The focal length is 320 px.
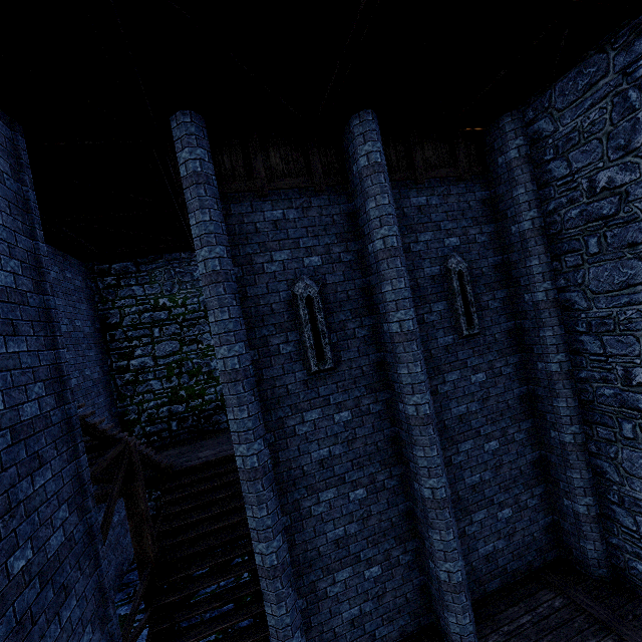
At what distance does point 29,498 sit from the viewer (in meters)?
3.33

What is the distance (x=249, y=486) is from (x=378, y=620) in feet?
13.3

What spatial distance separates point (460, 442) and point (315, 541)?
3.49 meters

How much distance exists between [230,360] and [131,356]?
8774mm

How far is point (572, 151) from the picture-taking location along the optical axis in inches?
231

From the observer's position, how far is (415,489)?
6020 millimetres

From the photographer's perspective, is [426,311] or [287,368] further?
[426,311]

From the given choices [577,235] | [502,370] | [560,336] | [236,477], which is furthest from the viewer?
[236,477]

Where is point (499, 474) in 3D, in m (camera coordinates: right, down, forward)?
(3.87, 3.34, 6.97)

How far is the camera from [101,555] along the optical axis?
444 centimetres

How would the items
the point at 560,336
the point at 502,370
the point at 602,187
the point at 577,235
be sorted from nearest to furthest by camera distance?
the point at 602,187, the point at 577,235, the point at 560,336, the point at 502,370

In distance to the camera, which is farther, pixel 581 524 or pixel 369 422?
pixel 581 524

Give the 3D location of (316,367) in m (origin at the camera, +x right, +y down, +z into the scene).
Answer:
(-0.08, 0.86, 5.89)

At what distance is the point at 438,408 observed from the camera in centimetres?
665

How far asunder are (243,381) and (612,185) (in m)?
6.88

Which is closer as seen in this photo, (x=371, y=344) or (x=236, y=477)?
(x=371, y=344)

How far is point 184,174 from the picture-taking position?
4.86 m

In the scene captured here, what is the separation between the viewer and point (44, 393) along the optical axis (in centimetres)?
392

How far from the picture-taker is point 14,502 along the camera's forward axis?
311 cm

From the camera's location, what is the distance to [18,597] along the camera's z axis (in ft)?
9.65

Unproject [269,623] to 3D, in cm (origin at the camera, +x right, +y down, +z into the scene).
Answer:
(-79, 460, 489)

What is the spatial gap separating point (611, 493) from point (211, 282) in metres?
8.52

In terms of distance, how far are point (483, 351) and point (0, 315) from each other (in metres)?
7.87
